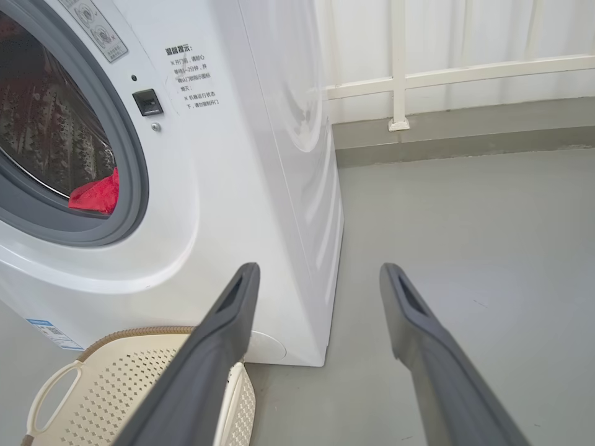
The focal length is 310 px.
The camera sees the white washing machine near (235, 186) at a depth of 29.6 centimeters.
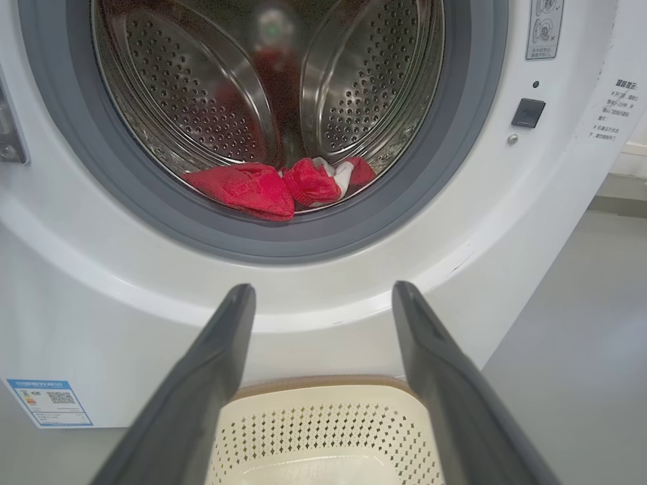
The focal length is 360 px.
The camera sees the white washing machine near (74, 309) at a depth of 32.4 centimeters.
